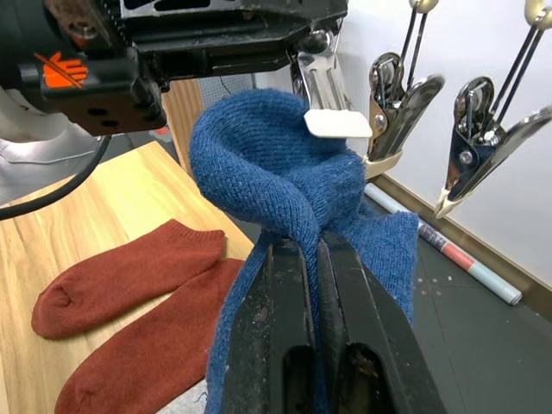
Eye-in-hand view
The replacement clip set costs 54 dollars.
Q1. Is point (223, 147) or point (129, 351) the nearer one?
A1. Point (223, 147).

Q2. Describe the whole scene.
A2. Black gripper fingers hold a blue knitted item up near a metal clip, with two more clips hanging to the right. A pair of rust-red socks lies on a light wooden surface at the left. Black robotic equipment fills the upper left, and a pale wall stands behind the clips.

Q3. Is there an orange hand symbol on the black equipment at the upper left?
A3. Yes, there is.

Q4. what depth is the blue sock at (260, 147) at
A4. 4.3in.

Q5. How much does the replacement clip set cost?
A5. 54 dollars

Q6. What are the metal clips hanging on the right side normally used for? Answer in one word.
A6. Clamping

Q7. Which one is deeper in the image, point (71, 237) or point (392, 282)?
A7. Point (71, 237).

